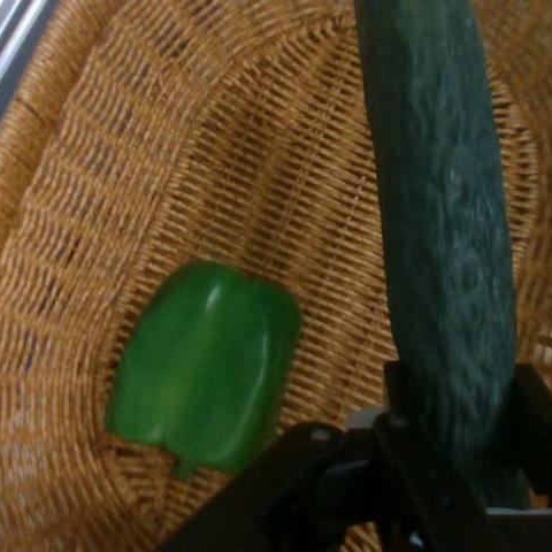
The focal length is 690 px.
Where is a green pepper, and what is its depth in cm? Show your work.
Pixel: (204, 366)
Edge pixels: (125, 349), (283, 394)
Span in the image = √((283 - 125)² + (394 - 349)²) = 164 px
True span ≈ 6.6 cm
Depth = focal length × true span / span in the image = 690 × 6.6 / 164 = 27.8 cm
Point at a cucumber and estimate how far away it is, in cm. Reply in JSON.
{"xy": [443, 243], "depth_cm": 15.2}
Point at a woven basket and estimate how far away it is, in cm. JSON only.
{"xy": [79, 230], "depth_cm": 32.5}
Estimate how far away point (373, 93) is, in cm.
16.0
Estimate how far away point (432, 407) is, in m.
0.154
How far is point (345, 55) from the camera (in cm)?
35.0
